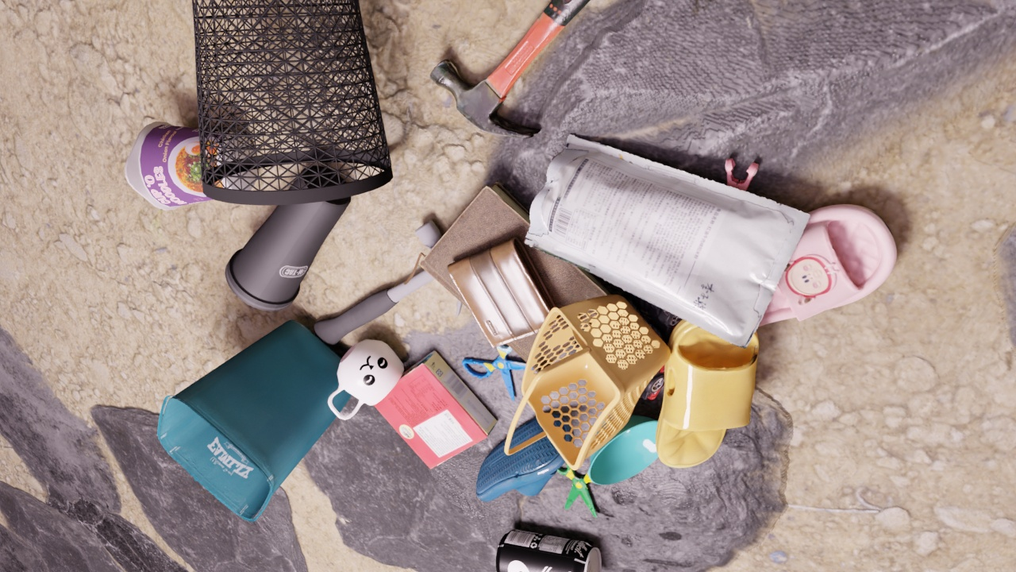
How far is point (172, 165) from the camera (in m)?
0.930
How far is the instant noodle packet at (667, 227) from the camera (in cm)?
77.0
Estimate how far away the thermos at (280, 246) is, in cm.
100.1
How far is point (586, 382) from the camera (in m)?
0.753
